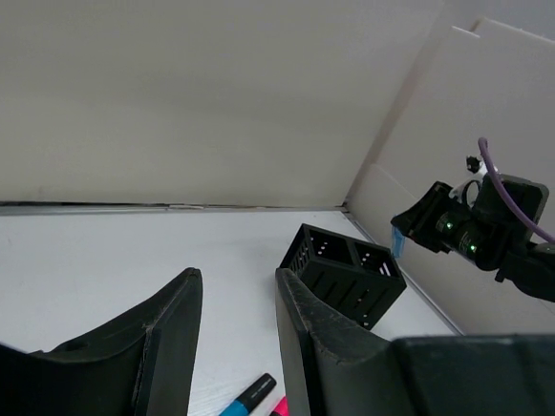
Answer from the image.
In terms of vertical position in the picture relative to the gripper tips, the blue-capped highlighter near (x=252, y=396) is further down.
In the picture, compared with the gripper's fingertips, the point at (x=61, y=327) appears lower.
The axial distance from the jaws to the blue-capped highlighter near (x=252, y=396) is 68 millimetres.
